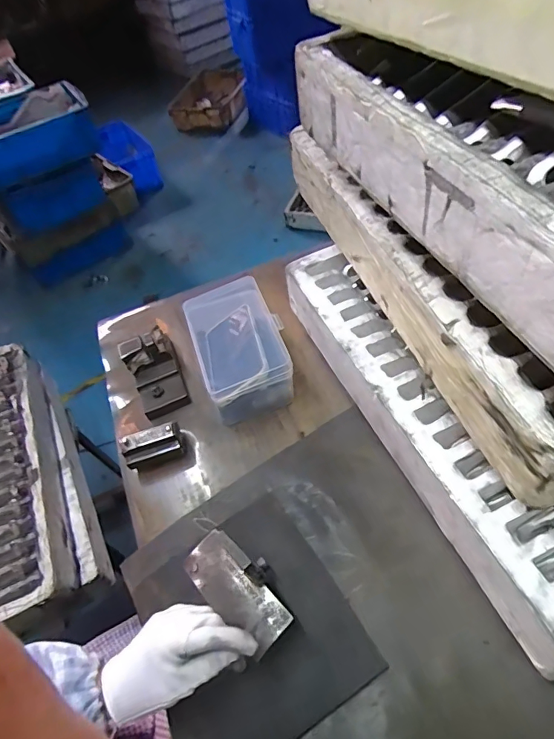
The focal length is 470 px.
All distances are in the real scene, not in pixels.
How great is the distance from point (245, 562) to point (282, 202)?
2404 mm

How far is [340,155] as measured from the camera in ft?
1.480

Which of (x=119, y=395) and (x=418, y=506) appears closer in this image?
(x=418, y=506)

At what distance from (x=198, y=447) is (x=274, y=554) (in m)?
0.169

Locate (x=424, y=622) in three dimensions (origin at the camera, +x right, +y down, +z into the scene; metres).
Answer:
(0.143, 0.245, 0.451)

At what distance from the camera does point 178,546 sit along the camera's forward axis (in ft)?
1.767

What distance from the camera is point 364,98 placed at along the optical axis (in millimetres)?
370

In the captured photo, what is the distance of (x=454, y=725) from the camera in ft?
1.321

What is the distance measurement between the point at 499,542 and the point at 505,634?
0.338ft

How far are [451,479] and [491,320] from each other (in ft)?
0.516

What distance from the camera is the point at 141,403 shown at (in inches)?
26.05

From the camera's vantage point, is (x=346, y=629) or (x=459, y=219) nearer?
(x=459, y=219)

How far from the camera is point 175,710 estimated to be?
1.390 feet

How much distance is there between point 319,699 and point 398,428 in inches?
10.43

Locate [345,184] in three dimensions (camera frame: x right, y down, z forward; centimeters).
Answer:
(7.8, -21.2, 53.5)

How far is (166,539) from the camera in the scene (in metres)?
0.543

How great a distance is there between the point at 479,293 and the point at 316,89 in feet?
0.918

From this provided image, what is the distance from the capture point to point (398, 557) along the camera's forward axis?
0.493m

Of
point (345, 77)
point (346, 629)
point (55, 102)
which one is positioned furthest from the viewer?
point (55, 102)

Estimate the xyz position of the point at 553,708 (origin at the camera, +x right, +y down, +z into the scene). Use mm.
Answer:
(237, 291, 400)

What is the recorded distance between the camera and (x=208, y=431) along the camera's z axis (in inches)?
24.49

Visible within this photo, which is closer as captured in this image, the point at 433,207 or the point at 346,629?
the point at 433,207

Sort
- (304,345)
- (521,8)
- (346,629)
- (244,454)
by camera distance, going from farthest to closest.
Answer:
(304,345)
(244,454)
(346,629)
(521,8)
